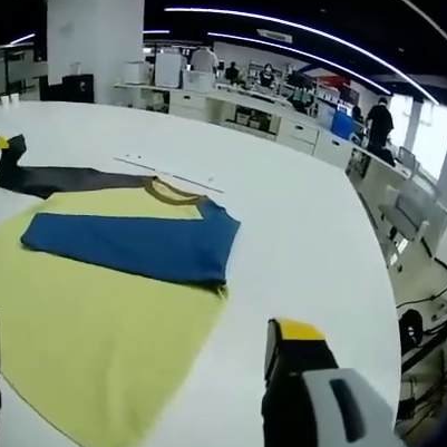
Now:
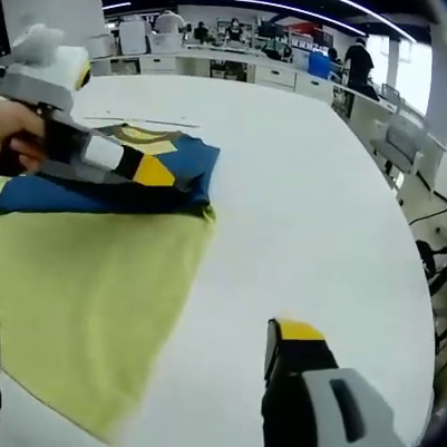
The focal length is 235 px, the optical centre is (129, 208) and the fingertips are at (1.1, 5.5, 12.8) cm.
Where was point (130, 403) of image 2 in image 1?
[138, 442]
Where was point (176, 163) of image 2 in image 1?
[200, 233]
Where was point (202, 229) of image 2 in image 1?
[215, 305]
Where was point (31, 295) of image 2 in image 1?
[53, 336]
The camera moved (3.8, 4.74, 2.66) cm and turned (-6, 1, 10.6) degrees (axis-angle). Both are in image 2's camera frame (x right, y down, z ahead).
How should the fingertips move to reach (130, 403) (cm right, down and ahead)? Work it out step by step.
In image 1: (138, 442)
Lens distortion: too large to triangulate
Estimated depth ≈ 12.5 cm
Right of the camera ≈ 0.0 cm
Down from the camera ≈ 13.8 cm
From the fingertips = (right, down, depth) − fingertips = (0.0, 13.8, 12.5) − (1.1, 5.5, 12.8) = (-1.1, 8.3, -0.3) cm
If I closed now, would that point be between the fingertips? no
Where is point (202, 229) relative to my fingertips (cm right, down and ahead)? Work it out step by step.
In image 1: (215, 305)
Lens distortion: too large to triangulate
Estimated depth ≈ 24.3 cm
Right of the camera ≈ 7.8 cm
Down from the camera ≈ 2.2 cm
From the fingertips = (right, down, depth) − fingertips = (7.8, 2.2, 24.3) − (1.1, 5.5, 12.8) = (6.7, -3.3, 11.5) cm
If I closed now, would that point be between the fingertips? no
